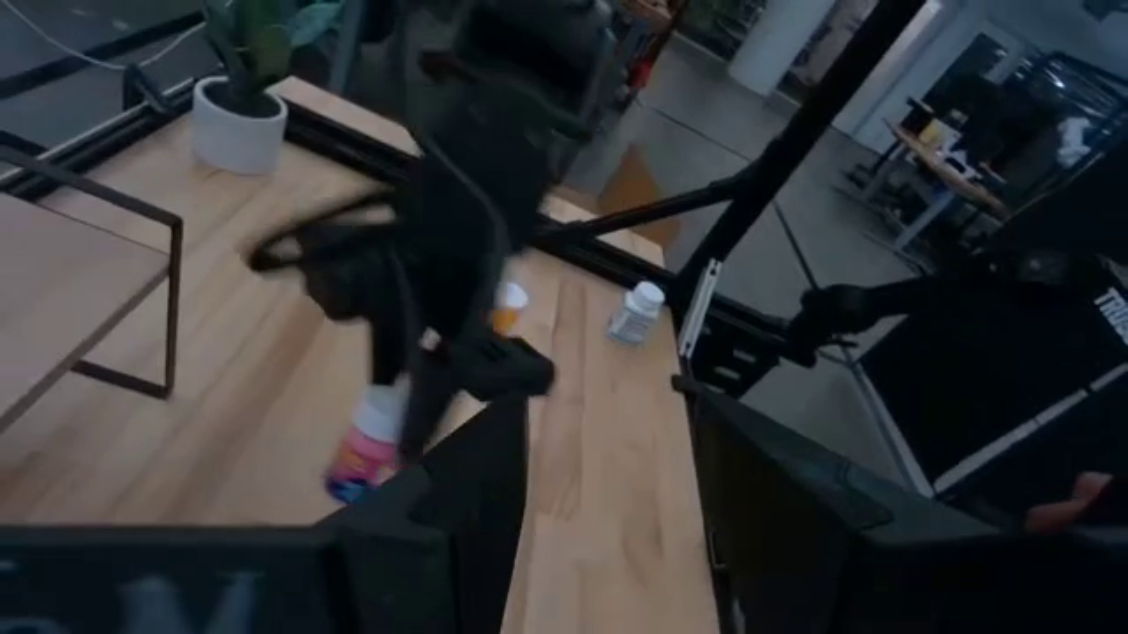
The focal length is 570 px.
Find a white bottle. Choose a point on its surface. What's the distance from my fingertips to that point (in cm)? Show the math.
Where the fingertips would meet: at (620, 422), depth ≈ 11.0 cm
White bottle: at (628, 328), depth ≈ 77.3 cm
Ahead = object depth - fingertip depth = 77.3 - 11.0 = 66.3 cm
Right of the fingertips ≈ 7.2 cm
Down from the fingertips ≈ -1.1 cm
Straight-line distance = √(ahead² + right² + down²) = √(66.3² + 7.2² + (-1.1)²) = 66.7 cm
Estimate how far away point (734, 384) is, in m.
1.01
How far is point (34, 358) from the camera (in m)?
0.29
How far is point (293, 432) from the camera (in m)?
0.48
